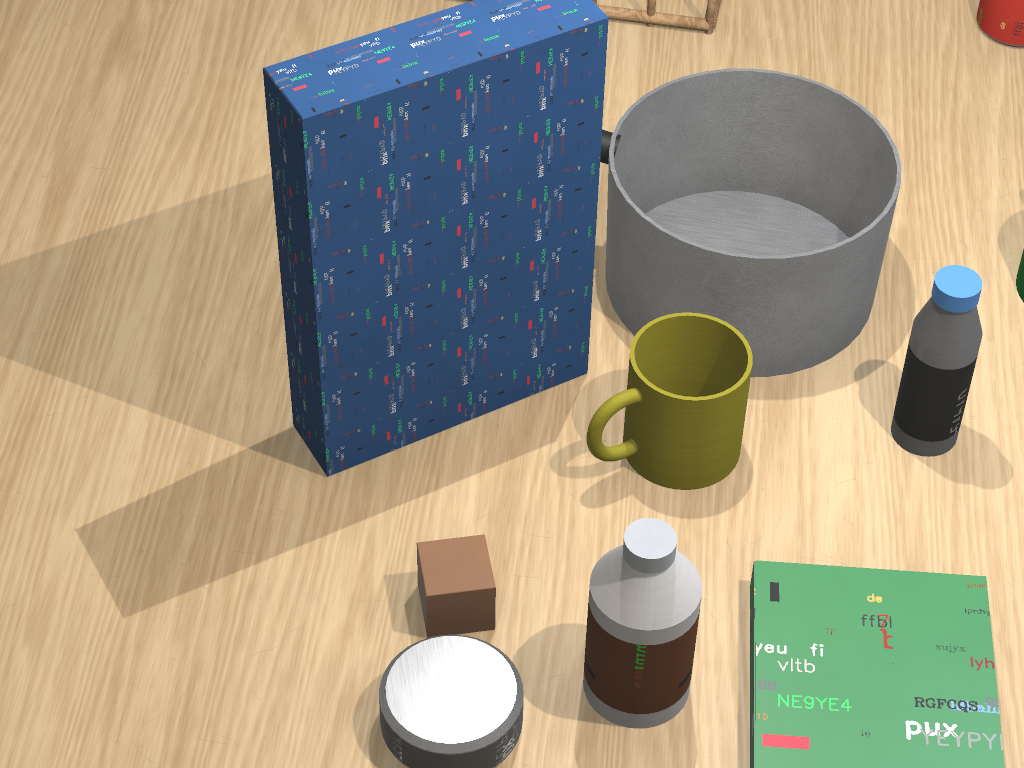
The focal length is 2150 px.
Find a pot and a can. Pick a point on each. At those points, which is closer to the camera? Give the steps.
Pot: pixel (751, 198), depth ≈ 161.0 cm
Can: pixel (451, 704), depth ≈ 125.2 cm
Depths: 125.2 < 161.0
Answer: can
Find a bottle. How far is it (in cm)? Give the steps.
Pixel: (939, 364)
Edges: (907, 352), (974, 368)
Size in the image = sqrt((974 - 907)^2 + (368 - 352)^2) = 69 px
Actual size ≈ 4.4 cm
Distance from the camera = focal length * actual size / size in the image = 2150 * 4.4 / 69 = 137.1 cm
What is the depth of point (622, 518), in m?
1.397
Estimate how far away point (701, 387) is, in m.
1.450
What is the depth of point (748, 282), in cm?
141.9
